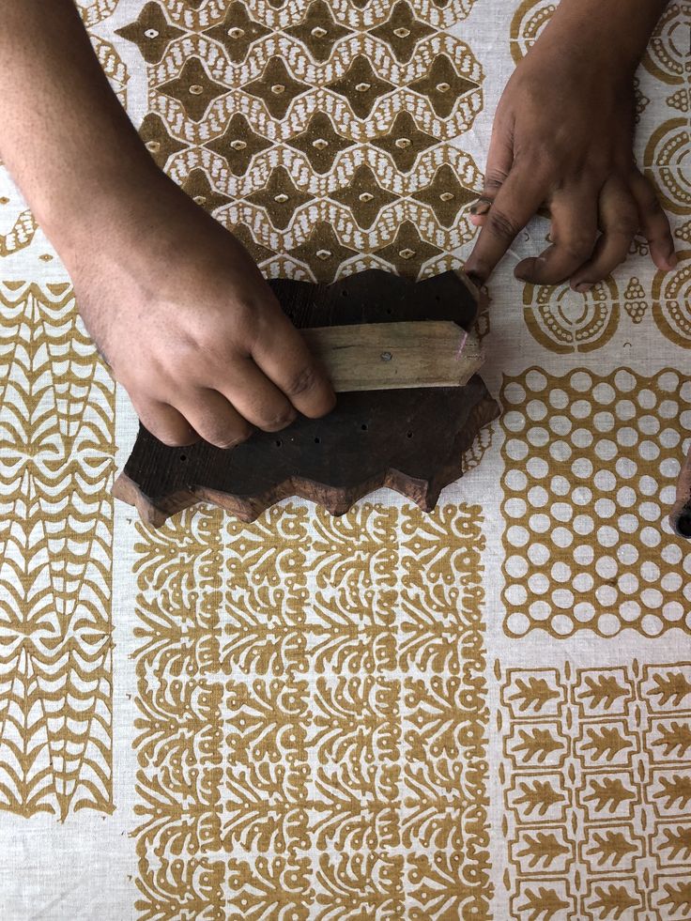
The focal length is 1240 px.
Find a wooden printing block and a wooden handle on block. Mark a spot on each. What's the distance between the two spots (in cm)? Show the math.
Wooden printing block: at (358, 419), depth: about 77.6 cm
Wooden handle on block: at (396, 354), depth: about 76.6 cm
Offset across the image: about 4.6 cm
Depth offset = 77.6 - 76.6 = 1.0 cm
Straight-line distance = sqrt(offset across the image^2 + depth offset^2) = sqrt(4.6^2 + 1.0^2) = 4.7 cm
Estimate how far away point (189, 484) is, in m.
0.770
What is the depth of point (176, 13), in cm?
85.1
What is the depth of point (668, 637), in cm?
81.0
